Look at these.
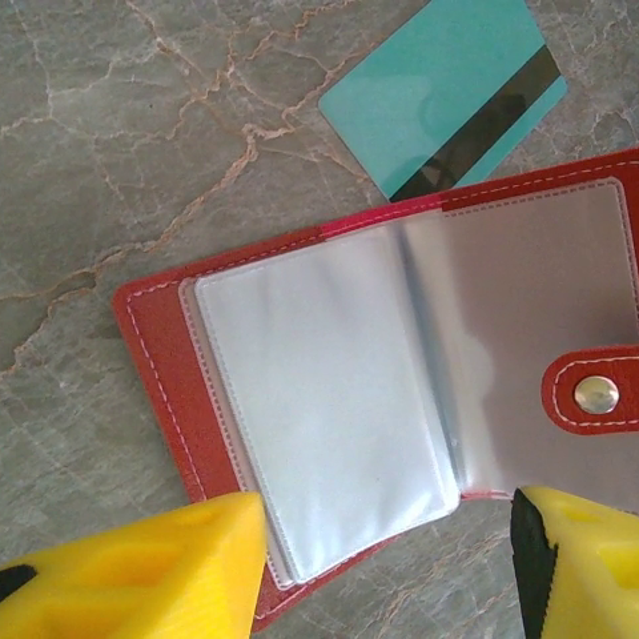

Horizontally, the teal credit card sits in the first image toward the right.
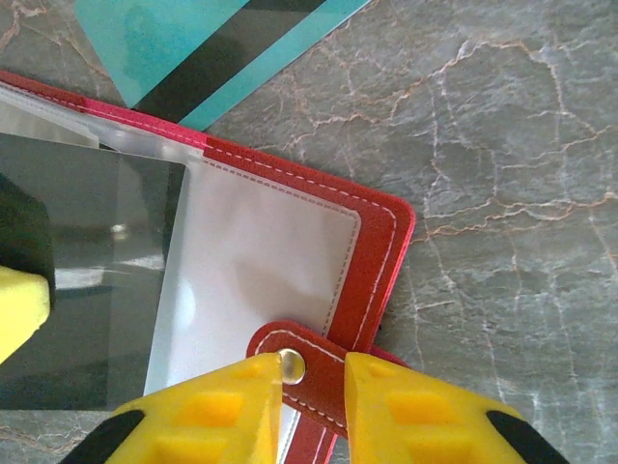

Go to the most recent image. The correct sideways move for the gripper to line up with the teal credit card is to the left.
